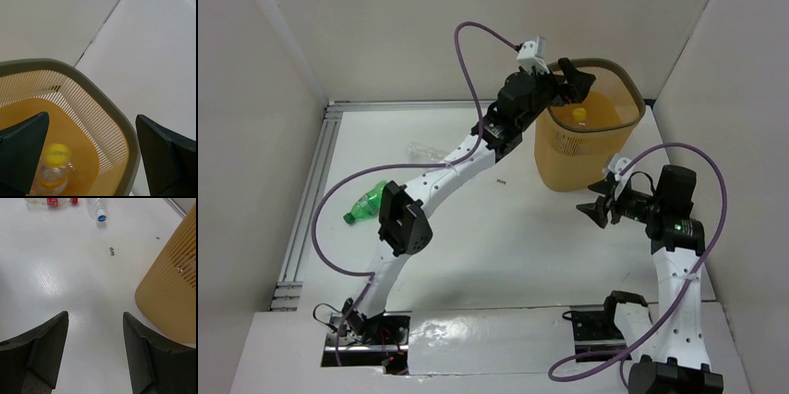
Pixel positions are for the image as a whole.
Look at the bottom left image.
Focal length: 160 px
**Question:** Would moving the gripper 20 centimetres in its pointing direction leave it still before the blue-capped bottle at (99, 210)?
**Answer:** yep

**Question:** Is the arm lined up on the blue-capped bottle at (99, 210), give or take 5 centimetres?
**Answer:** nope

